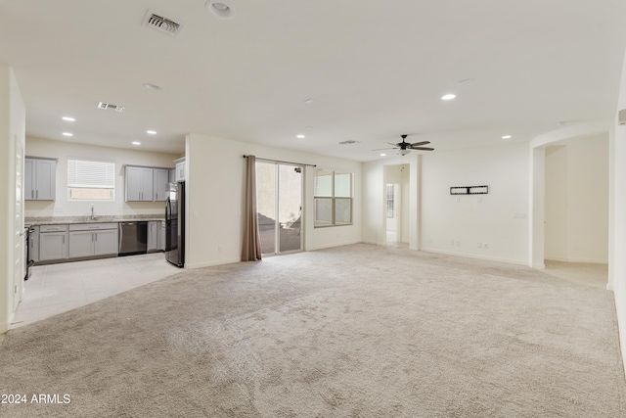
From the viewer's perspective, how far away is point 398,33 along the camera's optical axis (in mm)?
2318

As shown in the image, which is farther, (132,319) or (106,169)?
(106,169)

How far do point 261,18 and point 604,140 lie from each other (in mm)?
7783

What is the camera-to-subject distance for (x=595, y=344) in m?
2.72

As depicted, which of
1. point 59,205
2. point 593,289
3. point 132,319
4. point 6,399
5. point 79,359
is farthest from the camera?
point 59,205

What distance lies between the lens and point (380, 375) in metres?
2.20

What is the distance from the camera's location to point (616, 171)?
3.89 meters

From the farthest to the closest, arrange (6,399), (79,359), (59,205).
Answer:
(59,205)
(79,359)
(6,399)

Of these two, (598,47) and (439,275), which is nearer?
(598,47)

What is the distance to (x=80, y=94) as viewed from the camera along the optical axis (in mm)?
3658

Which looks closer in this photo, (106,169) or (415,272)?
(415,272)

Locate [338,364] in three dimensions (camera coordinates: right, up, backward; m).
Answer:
(0.21, -1.25, -2.34)

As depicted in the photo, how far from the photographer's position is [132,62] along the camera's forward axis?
2824 millimetres

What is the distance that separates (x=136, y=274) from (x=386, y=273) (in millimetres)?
4557

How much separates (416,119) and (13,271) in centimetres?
555

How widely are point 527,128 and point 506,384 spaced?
480 centimetres

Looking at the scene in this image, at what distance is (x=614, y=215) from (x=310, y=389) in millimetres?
5376

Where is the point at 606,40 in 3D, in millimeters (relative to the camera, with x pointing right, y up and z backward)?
(2441, 1397, -2414)

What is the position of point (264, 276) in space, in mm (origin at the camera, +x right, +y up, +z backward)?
(-859, -1198, -5160)

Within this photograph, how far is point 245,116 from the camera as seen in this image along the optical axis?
4543mm

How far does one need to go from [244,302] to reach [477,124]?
15.5 feet

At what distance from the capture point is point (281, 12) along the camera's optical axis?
2.07 m

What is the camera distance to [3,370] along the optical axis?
223 cm
